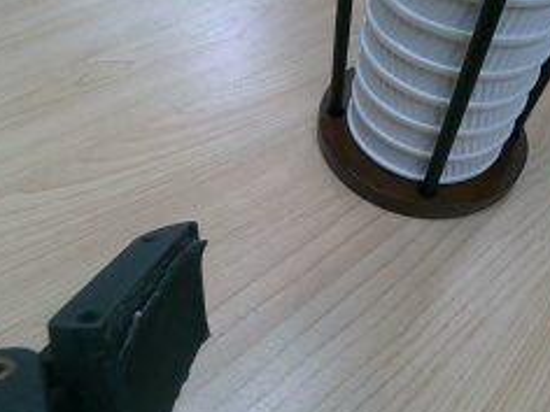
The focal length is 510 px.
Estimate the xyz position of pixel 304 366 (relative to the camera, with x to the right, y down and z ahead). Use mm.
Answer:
(11, 60, 185)

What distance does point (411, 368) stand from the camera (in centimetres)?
18.4

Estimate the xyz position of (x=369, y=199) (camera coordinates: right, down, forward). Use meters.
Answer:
(0.044, -0.003, 0.232)

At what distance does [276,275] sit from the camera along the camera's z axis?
20.8 centimetres

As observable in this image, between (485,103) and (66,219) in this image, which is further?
(66,219)

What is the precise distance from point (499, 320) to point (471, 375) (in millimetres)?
29

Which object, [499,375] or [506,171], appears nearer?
[499,375]

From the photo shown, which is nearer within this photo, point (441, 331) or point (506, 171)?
point (441, 331)

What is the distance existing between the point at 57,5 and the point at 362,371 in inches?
10.95

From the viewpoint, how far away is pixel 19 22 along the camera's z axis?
30.8 centimetres

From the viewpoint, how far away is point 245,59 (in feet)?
0.964

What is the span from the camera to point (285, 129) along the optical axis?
0.261m

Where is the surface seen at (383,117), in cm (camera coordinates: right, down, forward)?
(4.7, -3.8, 21.5)

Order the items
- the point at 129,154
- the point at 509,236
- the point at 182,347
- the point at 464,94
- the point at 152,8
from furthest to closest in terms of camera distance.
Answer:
the point at 152,8 → the point at 129,154 → the point at 509,236 → the point at 464,94 → the point at 182,347

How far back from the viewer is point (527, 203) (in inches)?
9.23

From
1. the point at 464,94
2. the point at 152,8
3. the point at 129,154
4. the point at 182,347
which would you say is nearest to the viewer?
the point at 182,347

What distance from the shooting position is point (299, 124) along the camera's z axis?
26.3cm

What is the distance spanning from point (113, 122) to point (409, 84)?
14.7 cm

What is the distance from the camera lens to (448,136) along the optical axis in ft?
0.630

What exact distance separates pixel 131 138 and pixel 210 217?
0.204ft

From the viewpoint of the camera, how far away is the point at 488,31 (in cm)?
15.5

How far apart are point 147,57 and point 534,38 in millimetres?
204
